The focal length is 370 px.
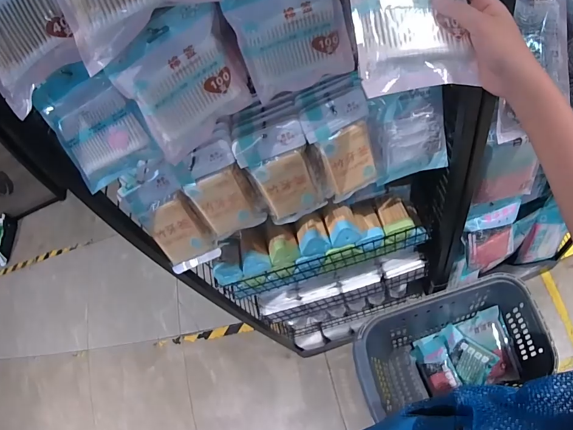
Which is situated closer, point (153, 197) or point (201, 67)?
point (201, 67)

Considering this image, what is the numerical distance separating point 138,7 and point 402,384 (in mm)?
1282

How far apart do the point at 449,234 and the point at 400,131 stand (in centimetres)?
28.9

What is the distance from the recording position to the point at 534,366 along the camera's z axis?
0.83 metres

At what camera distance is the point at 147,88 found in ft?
1.05

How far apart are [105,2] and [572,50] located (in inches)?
19.77

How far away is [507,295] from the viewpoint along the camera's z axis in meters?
0.93

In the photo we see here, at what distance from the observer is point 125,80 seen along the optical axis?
31.1 cm

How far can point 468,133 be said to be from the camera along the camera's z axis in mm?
431

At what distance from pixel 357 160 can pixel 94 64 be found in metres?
0.36

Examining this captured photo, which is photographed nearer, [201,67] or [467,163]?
[201,67]

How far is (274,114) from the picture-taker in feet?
1.50

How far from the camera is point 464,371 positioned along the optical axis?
99.6 cm

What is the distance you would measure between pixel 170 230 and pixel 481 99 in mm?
442

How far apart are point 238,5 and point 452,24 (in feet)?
0.64

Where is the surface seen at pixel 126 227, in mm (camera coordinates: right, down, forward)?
(-232, 20, 500)

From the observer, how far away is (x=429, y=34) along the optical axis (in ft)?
0.84

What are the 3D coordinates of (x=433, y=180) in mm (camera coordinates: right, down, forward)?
(281, -67, 674)

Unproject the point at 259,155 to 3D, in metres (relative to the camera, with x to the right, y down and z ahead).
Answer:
(-0.035, -0.072, 0.455)

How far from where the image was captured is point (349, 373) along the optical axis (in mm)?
1310
